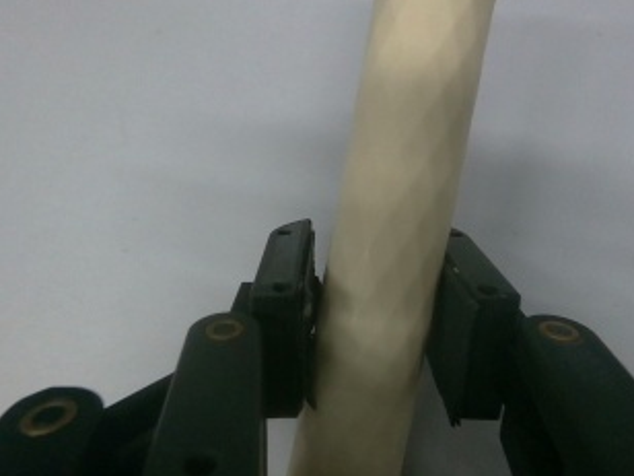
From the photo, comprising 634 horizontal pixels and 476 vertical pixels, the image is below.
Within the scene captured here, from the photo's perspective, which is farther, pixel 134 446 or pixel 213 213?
pixel 213 213

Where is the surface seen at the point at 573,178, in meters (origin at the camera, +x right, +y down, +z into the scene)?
(0.073, -0.017, 0.127)

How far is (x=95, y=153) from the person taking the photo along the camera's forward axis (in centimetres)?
15.7

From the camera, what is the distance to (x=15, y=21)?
19.2 centimetres

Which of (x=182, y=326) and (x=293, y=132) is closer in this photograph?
(x=182, y=326)

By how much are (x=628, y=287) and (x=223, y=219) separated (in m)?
0.11

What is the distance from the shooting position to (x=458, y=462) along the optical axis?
11.1 centimetres

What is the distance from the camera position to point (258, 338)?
0.231 feet

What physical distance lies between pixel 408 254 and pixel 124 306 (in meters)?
0.09

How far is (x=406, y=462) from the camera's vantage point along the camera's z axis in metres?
0.11

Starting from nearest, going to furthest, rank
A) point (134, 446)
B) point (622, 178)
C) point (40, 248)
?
point (134, 446) < point (622, 178) < point (40, 248)

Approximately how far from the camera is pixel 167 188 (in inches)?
5.76

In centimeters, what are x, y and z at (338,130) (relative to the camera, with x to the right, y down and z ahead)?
(0.7, -3.5, 14.5)

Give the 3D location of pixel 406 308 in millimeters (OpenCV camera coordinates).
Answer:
(16, 12, 80)

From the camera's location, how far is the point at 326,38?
0.16m

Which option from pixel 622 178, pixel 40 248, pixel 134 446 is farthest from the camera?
pixel 40 248

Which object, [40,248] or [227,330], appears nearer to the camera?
[227,330]

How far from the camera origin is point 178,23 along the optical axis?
17.6cm

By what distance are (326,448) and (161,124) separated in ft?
0.40

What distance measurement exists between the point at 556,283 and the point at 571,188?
0.095ft

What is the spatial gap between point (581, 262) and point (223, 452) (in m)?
0.11

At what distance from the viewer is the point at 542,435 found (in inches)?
2.46

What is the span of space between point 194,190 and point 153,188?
0.048ft
